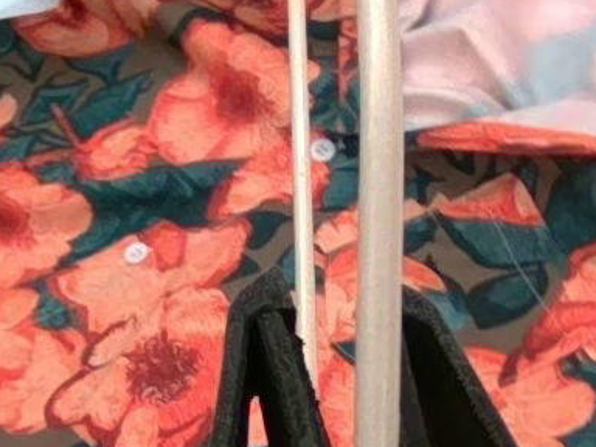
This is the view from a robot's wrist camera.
Estimate depth: the spot at pixel (565, 269). Measure in mm.
414 mm
Which would the camera see as farther away: the spot at pixel (83, 58) or the spot at pixel (553, 58)?
the spot at pixel (83, 58)
Which one's further back, the spot at pixel (87, 79) or the spot at pixel (47, 421)?
the spot at pixel (87, 79)
